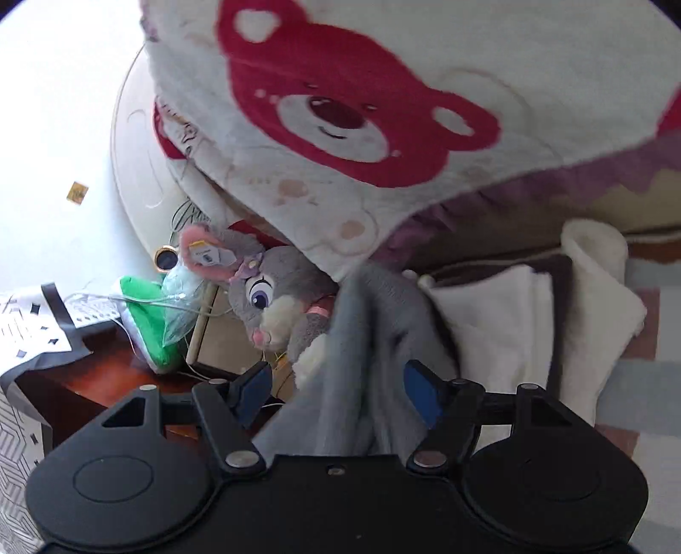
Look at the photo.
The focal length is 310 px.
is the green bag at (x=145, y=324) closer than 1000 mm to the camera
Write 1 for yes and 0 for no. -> 1
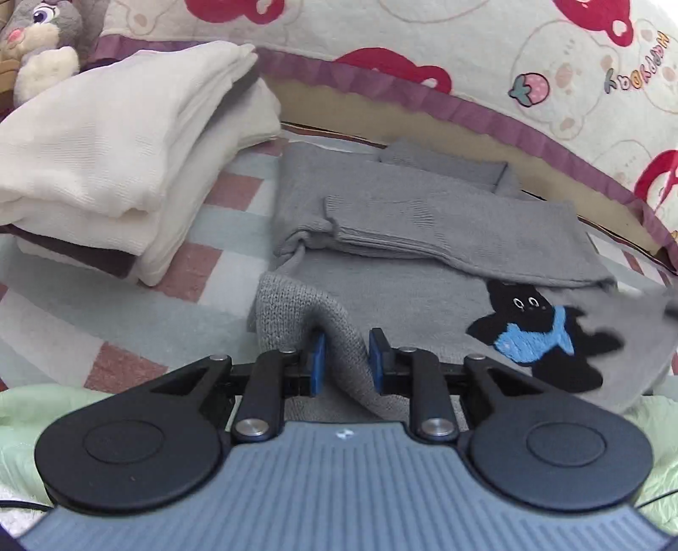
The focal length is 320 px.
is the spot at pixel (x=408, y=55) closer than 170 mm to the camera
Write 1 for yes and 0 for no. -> 0
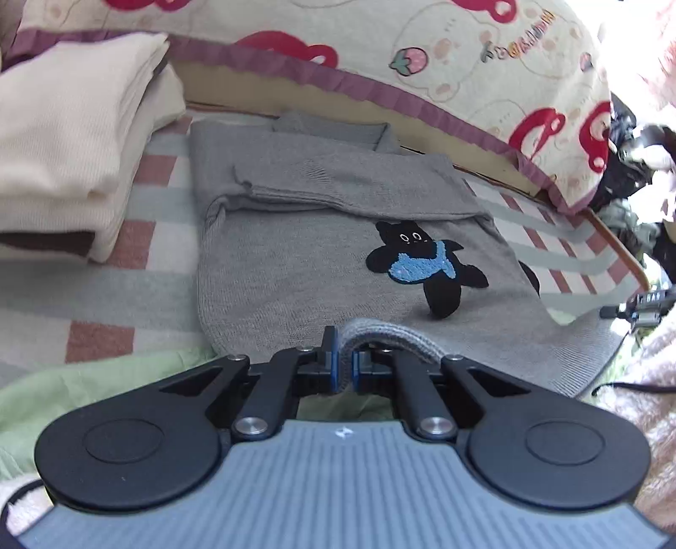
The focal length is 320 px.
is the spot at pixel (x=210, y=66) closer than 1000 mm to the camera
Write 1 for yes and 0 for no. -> 1
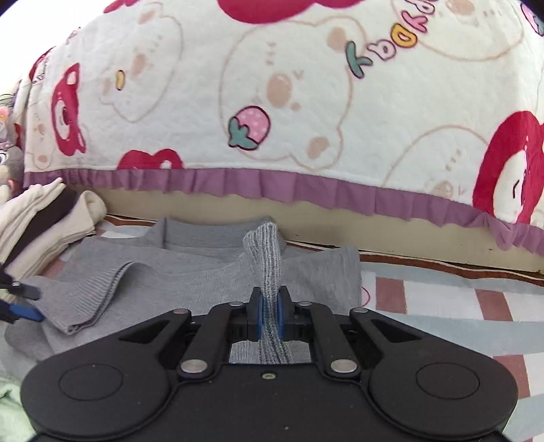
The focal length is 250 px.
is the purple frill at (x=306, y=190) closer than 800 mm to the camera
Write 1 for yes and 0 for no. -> 1
